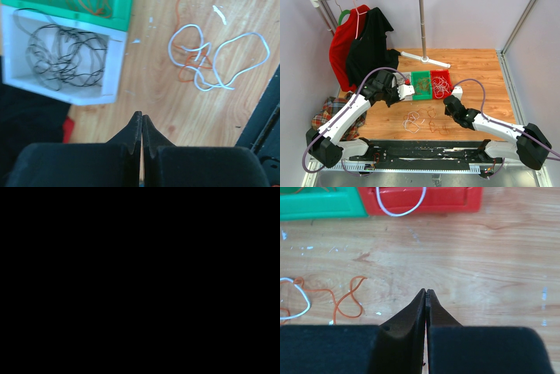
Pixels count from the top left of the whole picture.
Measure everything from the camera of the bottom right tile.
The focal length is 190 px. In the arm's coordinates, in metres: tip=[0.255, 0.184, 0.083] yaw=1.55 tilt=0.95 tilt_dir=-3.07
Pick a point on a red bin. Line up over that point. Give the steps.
Red bin: at (439, 200)
Where the gripper would land: (438, 291)
Offset right in the image ≈ 0.005 m
Offset up in the image ≈ 0.092 m
Image right, in the arm's axes = (cos(yaw), sin(yaw)) = (cos(1.55), sin(1.55)) = (0.021, 1.000)
Image up, in the arm's axes = (-sin(yaw), cos(yaw)) = (-1.000, 0.021)
Move = offset right × image right + offset up × image up = 0.005 × (0.021, 1.000) + 0.092 × (-1.000, 0.021) = (-0.092, 0.007) m
Target = tip + move = (0.255, 0.184) + (-0.092, 0.007) = (0.163, 0.191) m
Length of the move = √((-0.092)² + 0.007²) = 0.092 m
Already lined up (within 0.02 m)? 0.092 ≥ 0.02, so no
